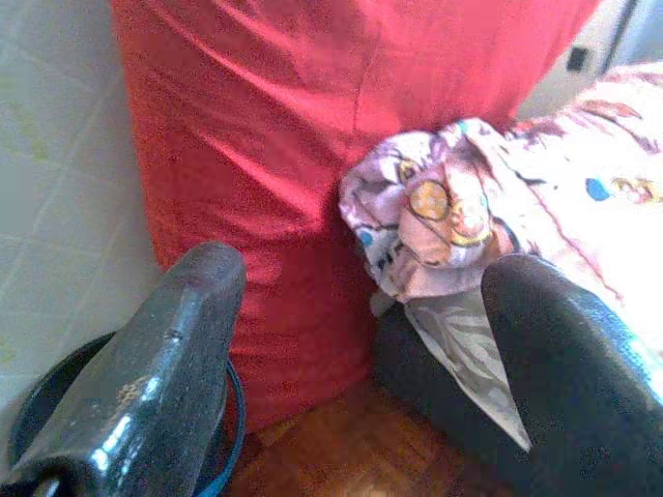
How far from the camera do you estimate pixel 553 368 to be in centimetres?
7.2

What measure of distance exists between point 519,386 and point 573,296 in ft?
0.076

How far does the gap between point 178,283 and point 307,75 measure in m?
0.484

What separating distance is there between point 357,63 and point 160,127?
10.50 inches

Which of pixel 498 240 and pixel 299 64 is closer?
pixel 299 64

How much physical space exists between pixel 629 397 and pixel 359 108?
61.7 cm

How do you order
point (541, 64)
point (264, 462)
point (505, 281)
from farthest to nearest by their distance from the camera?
point (541, 64) > point (264, 462) > point (505, 281)

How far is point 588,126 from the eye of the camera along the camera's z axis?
3.372 ft

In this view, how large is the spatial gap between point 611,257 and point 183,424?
714 mm

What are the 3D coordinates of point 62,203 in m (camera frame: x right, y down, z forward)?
(-0.382, -0.064, 0.584)

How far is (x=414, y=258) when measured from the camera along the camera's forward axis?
66.4 centimetres

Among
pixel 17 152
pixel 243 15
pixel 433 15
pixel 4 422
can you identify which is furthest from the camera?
pixel 4 422

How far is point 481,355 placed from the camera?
0.680 meters

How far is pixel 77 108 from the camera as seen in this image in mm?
546

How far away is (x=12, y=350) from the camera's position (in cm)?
62.0

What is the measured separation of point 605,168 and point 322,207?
0.522 m

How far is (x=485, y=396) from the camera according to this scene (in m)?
0.707

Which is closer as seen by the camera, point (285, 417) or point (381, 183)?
point (381, 183)

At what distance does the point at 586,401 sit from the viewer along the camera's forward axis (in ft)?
0.209

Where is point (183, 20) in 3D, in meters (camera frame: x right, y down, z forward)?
(-0.144, -0.218, 0.395)

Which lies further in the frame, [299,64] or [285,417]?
[285,417]

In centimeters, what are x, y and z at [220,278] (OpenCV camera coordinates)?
(-2.3, 0.6, 8.3)

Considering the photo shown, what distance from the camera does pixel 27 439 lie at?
2.024 feet
